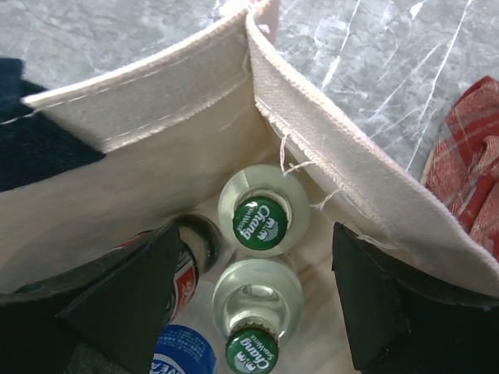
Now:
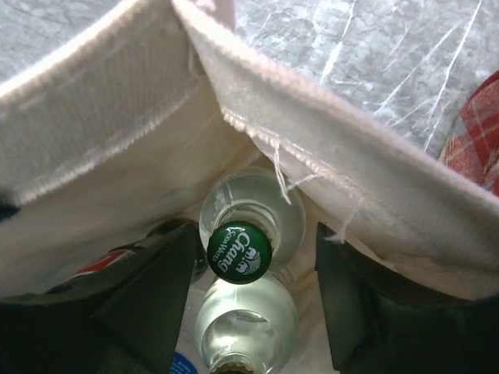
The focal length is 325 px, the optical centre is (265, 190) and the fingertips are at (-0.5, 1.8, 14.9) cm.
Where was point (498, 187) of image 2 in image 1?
[480, 184]
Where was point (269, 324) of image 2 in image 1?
[280, 297]
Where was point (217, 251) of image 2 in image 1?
[242, 221]
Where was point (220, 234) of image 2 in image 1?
[244, 207]
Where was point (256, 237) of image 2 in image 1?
[275, 209]
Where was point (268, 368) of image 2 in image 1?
[281, 331]
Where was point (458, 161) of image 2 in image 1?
[444, 161]
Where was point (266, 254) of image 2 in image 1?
[283, 224]
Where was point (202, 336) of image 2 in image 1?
[220, 307]
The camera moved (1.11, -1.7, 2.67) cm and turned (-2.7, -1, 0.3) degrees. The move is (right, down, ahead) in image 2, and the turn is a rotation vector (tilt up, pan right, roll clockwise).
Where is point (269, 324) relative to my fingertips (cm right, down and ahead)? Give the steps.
Match in image 1: (280, 297)
Lens distortion: small
With the camera's turn undone = (280, 297) rotated by (2.7, 1, -0.3) degrees = (286, 280)
Disparity in y = 280 - 324 = -44 px
Pixels from centre = 280 - 190 = 90 px
Depth = (focal length * move down - pixels from centre * move ahead) / disparity = (325 * (-1.7) - 90 * 2.67) / (-44) = (-552.5 - 240.3) / (-44) = -792.8 / (-44) = 18.0 cm
Right of the camera = (x - centre x) * depth / focal length = (269 - 265) * 18.0 / 325 = 0.2 cm
Down from the camera = (y - centre y) * depth / focal length = (324 - 190) * 18.0 / 325 = 7.4 cm
From the fingertips = (right, down, depth) - fingertips = (0.2, 7.4, 18.0) - (-0.5, 1.8, 14.9) = (0.7, 5.6, 3.1) cm
Between the fingers? no
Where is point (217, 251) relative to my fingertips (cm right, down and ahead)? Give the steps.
Match in image 1: (242, 221)
Lens distortion: small
With the camera's turn undone = (242, 221) rotated by (2.7, 1, -0.3) degrees = (248, 206)
Disparity in y = 206 - 251 = -45 px
Pixels from centre = 206 - 190 = 16 px
Depth = (focal length * move down - pixels from centre * move ahead) / disparity = (325 * (-1.7) - 16 * 2.67) / (-45) = (-552.5 - 42.72) / (-45) = -595.22 / (-45) = 13.2 cm
Right of the camera = (x - centre x) * depth / focal length = (217 - 265) * 13.2 / 325 = -1.9 cm
Down from the camera = (y - centre y) * depth / focal length = (251 - 190) * 13.2 / 325 = 2.5 cm
From the fingertips = (right, down, depth) - fingertips = (-1.9, 2.5, 13.2) - (-0.5, 1.8, 14.9) = (-1.4, 0.7, -1.7) cm
Between the fingers? yes
